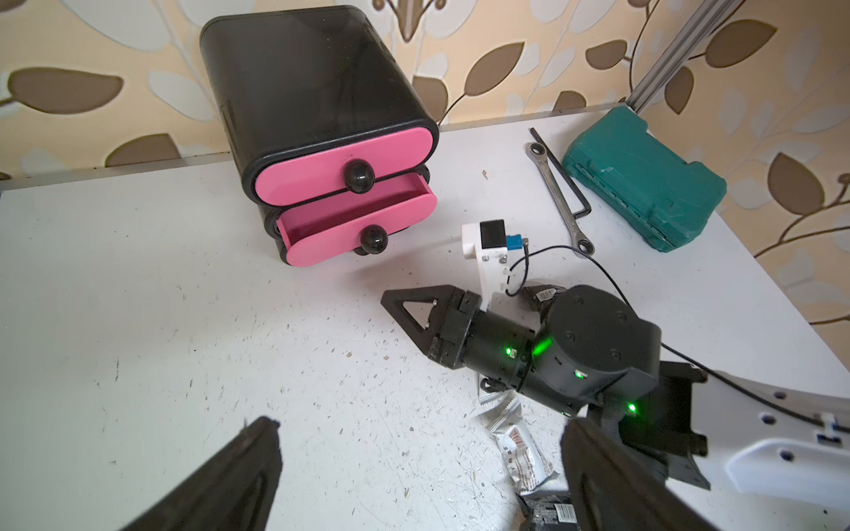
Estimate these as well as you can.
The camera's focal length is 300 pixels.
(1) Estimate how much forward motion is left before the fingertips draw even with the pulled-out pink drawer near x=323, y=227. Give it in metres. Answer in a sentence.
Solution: The axial distance from the jaws to the pulled-out pink drawer near x=323, y=227 is 0.243 metres.
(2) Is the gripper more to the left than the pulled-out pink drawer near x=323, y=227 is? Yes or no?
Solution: no
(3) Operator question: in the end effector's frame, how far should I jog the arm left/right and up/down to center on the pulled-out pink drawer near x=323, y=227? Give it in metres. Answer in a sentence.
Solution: It's 0.109 metres left and 0.026 metres down in the gripper's frame.
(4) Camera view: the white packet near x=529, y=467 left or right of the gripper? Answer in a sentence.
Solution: The side of the gripper that the white packet near x=529, y=467 is on is the right.
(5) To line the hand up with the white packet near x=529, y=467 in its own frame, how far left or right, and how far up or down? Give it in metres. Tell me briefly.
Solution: The gripper should go 0.115 metres right and 0.243 metres down.
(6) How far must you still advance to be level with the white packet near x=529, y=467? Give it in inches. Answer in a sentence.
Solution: Along the gripper's pointing direction, the white packet near x=529, y=467 lies ahead of the fingertips by 5.2 inches.
